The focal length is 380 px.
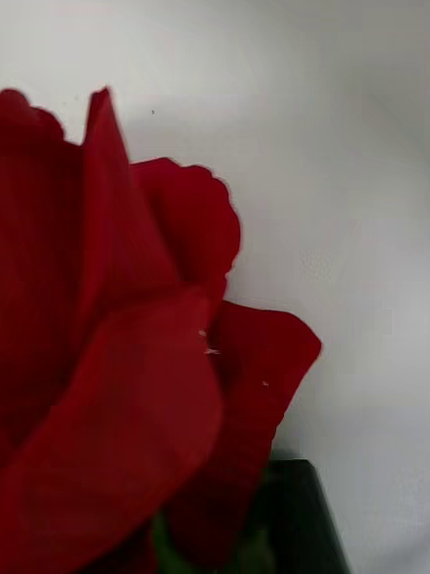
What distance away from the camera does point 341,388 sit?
9.3 cm

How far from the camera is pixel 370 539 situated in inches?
4.06

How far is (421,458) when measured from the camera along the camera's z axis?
0.309ft

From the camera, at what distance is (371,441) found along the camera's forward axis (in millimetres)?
95

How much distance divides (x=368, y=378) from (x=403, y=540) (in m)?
0.05

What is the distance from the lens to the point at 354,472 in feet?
0.32

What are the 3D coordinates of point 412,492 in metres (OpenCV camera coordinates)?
(0.050, 0.053, 0.097)

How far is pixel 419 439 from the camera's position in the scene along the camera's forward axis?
9.3 cm

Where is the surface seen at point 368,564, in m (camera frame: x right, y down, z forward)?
(0.042, 0.077, 0.105)

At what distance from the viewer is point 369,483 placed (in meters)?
0.10

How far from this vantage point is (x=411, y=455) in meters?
0.10

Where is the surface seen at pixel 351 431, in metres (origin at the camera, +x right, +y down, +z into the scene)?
(0.034, 0.036, 0.096)

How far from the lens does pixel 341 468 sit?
0.10 m
